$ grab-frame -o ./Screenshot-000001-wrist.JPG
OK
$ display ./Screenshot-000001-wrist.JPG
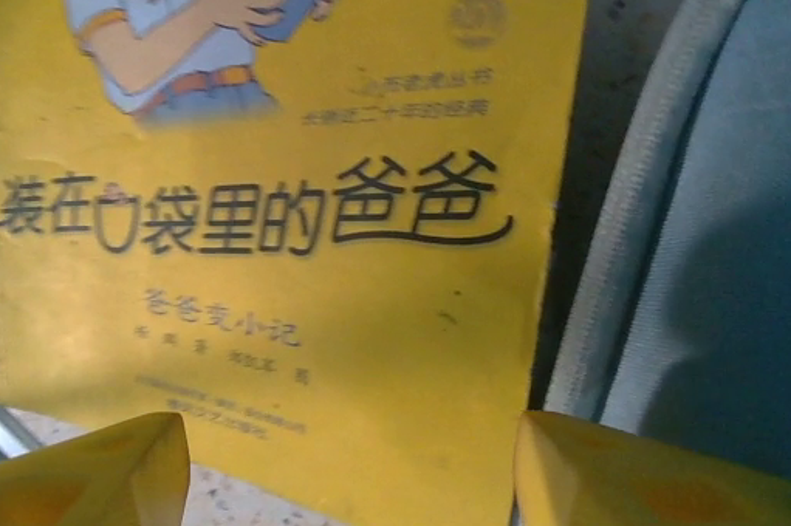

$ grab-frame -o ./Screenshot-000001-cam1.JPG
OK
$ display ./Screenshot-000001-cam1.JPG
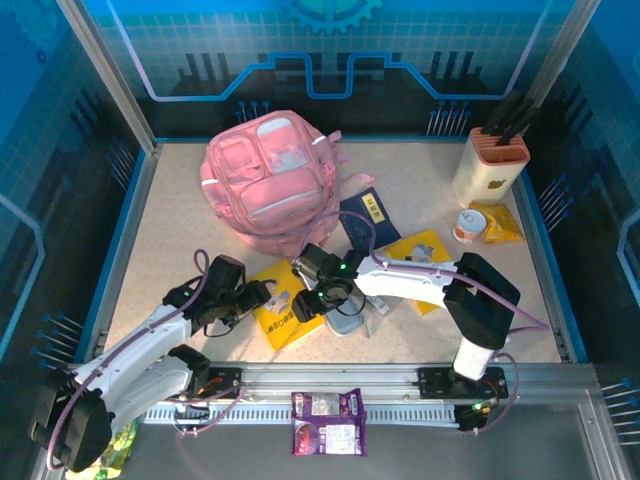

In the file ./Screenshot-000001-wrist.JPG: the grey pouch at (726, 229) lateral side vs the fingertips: right
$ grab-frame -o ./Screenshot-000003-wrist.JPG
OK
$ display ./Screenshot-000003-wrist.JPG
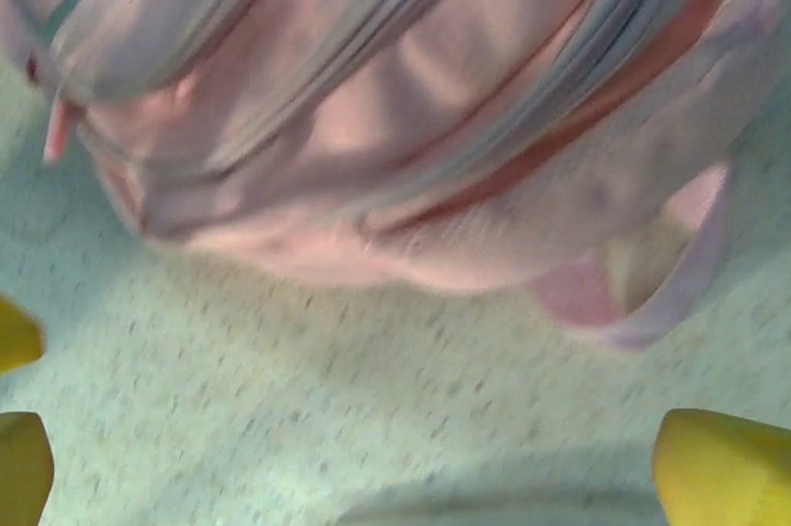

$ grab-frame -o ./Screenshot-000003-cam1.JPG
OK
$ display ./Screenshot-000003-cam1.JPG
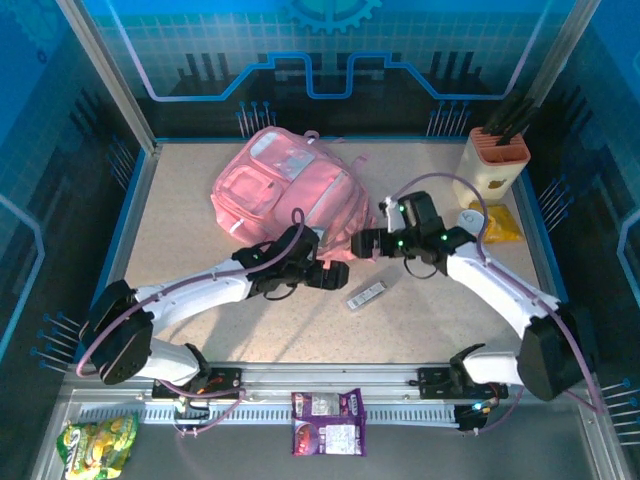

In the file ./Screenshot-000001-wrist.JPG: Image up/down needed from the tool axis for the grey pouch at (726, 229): up
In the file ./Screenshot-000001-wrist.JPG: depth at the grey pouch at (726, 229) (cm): 9
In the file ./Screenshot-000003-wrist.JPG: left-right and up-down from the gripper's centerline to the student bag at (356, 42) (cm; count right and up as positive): (0, 4)
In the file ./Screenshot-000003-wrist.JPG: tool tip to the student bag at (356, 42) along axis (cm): 10
